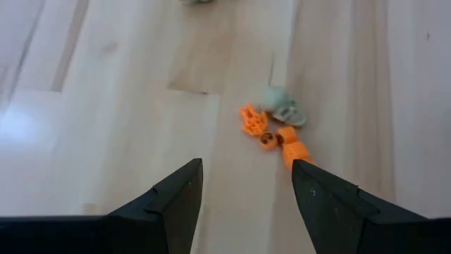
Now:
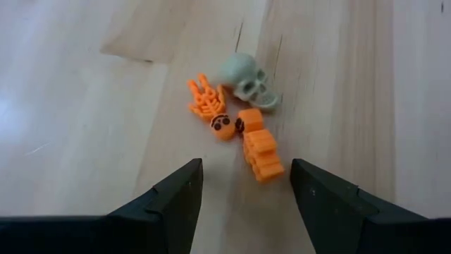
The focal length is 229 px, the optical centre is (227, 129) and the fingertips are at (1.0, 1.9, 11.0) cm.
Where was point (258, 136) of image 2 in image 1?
[294, 146]
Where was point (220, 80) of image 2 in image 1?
[263, 108]
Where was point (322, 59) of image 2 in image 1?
[336, 85]
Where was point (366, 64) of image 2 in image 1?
[370, 87]
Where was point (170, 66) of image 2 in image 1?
[222, 96]
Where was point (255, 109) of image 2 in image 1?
[290, 126]
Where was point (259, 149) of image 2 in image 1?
[297, 156]
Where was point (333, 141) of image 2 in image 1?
[348, 148]
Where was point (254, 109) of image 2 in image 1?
[289, 127]
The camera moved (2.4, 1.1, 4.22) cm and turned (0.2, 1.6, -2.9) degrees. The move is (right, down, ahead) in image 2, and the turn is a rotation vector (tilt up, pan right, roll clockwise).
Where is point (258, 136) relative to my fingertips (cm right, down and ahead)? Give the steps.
Same point in image 1: (294, 146)
Lens distortion: small
Without the rotation = (294, 146) rotated by (-0.2, -1.6, 2.9) degrees = (286, 150)
Shift in x = 286 - 258 = 28 px
Pixels from centre = 286 - 227 = 59 px
Depth = (focal length · move right - pixels from centre · move ahead) / shift = (229 · 2.4 - 59 · 4.22) / 28 = (549.6 - 248.98) / 28 = 300.62 / 28 = 10.7 cm
Right of the camera = (x - centre x) · depth / focal length = (258 - 227) · 10.7 / 229 = 1.4 cm
Down from the camera = (y - centre y) · depth / focal length = (136 - 129) · 10.7 / 229 = 0.3 cm
Offset = (right, down, depth) - fingertips = (1.4, 0.3, 10.7) - (1.0, 1.9, 11.0) = (0.4, -1.6, -0.3) cm
If I closed now, would that point be between the fingertips? maybe
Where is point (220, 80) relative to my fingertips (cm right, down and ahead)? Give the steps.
Same point in image 1: (263, 108)
Lens distortion: small
Without the rotation = (263, 108) rotated by (-0.2, -1.6, 2.9) degrees = (257, 111)
Shift in x = 257 - 220 = 37 px
Pixels from centre = 257 - 227 = 30 px
Depth = (focal length · move right - pixels from centre · move ahead) / shift = (229 · 2.4 - 30 · 4.22) / 37 = (549.6 - 126.6) / 37 = 423 / 37 = 11.4 cm
Right of the camera = (x - centre x) · depth / focal length = (220 - 227) · 11.4 / 229 = -0.3 cm
Down from the camera = (y - centre y) · depth / focal length = (80 - 129) · 11.4 / 229 = -2.4 cm
Offset = (right, down, depth) - fingertips = (-0.3, -2.4, 11.4) - (1.0, 1.9, 11.0) = (-1.3, -4.3, 0.4) cm
If I closed now, would that point be between the fingertips? no
